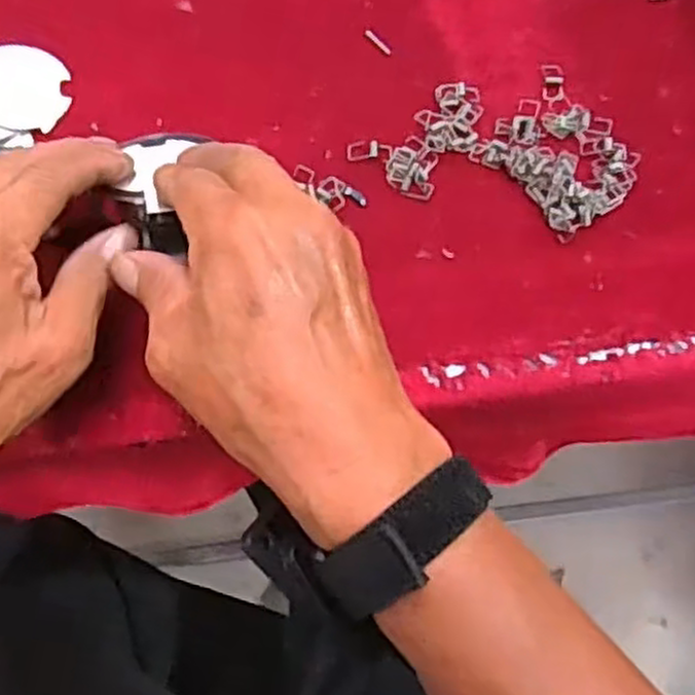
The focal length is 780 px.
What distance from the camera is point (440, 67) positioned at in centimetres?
43.3

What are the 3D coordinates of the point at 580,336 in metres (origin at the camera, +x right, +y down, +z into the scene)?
(0.110, -0.006, 0.384)

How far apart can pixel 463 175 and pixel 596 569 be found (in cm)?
69.8

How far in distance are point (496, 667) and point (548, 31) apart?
34.8 centimetres

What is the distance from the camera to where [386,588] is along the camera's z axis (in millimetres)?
261

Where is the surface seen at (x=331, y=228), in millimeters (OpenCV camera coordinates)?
(-6, -43, 283)

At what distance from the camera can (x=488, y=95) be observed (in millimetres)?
426

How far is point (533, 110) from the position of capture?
42.2 centimetres

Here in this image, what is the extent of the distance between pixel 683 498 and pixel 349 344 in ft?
2.530

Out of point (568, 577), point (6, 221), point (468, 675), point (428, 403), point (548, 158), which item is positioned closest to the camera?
point (468, 675)

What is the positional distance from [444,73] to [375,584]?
11.34 inches

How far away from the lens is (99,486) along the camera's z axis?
0.411 meters

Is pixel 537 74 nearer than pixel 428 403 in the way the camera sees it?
No

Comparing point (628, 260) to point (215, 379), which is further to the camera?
point (628, 260)

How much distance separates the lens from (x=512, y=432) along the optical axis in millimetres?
405

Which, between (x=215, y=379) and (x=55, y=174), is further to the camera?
(x=55, y=174)

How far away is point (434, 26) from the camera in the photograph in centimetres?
44.4

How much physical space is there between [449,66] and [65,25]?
222 mm

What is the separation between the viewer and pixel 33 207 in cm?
29.7

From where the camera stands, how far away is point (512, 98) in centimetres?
42.5

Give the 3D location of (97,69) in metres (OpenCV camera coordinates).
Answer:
(-0.141, -0.157, 0.424)

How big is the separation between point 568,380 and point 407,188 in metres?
0.123

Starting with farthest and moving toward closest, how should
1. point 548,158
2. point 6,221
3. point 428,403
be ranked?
point 548,158 → point 428,403 → point 6,221
